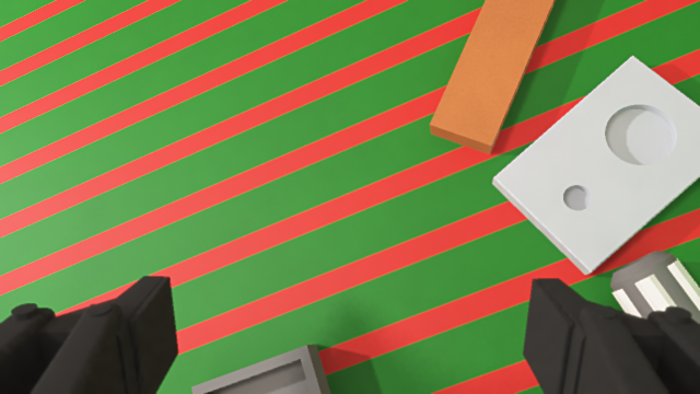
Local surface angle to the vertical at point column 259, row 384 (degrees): 90°
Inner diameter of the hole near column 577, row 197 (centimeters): 1 cm
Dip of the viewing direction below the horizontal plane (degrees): 71°
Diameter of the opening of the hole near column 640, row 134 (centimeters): 2 cm
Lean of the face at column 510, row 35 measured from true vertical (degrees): 90°
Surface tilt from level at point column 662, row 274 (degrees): 7°
